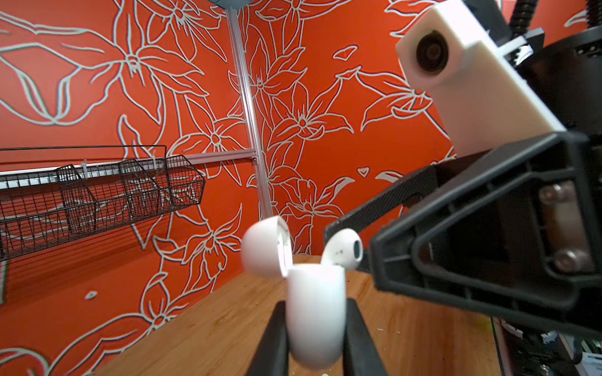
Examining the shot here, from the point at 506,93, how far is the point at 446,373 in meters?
0.401

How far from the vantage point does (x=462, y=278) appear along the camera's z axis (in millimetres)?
75

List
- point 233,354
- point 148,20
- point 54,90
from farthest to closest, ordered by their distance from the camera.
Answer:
point 148,20
point 54,90
point 233,354

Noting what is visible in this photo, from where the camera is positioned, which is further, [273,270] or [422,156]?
[422,156]

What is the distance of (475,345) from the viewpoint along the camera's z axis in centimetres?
38.7

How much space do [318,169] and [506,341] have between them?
0.656 metres

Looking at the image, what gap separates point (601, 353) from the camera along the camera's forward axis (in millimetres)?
331

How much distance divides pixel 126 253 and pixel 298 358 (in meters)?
0.718

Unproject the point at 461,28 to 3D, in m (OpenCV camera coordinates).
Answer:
(0.075, -0.070, 0.106)

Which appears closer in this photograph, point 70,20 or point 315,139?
point 70,20

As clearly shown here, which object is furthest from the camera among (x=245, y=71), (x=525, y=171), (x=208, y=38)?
(x=245, y=71)

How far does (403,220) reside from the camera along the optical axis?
0.075 metres

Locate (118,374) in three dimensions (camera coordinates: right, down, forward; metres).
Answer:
(-0.358, 0.340, 0.520)

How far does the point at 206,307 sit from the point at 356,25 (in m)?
0.897

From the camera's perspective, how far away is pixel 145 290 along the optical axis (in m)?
0.670

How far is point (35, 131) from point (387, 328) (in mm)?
784

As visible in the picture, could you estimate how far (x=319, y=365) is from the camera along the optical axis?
7.7cm

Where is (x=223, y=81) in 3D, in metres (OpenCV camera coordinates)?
(-0.292, -0.381, 0.923)

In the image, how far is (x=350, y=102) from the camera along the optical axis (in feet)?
2.602

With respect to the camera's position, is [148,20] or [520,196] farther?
[148,20]

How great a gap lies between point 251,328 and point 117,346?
0.325 m

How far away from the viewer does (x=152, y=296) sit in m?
0.683

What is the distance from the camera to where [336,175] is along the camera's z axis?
0.869 meters
